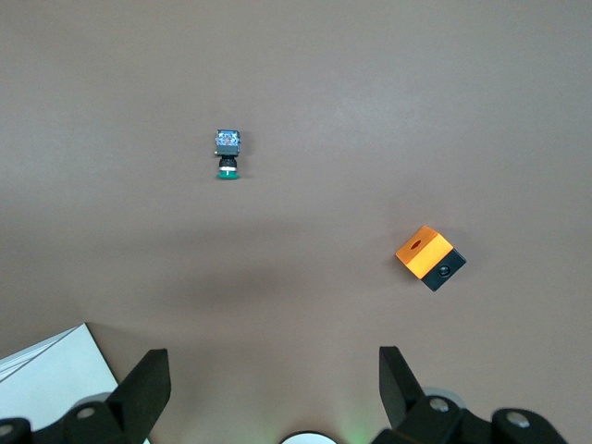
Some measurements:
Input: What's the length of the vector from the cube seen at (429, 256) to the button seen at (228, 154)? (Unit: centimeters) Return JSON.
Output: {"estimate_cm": 36.0}
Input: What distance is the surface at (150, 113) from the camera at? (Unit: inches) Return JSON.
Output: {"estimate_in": 23.7}
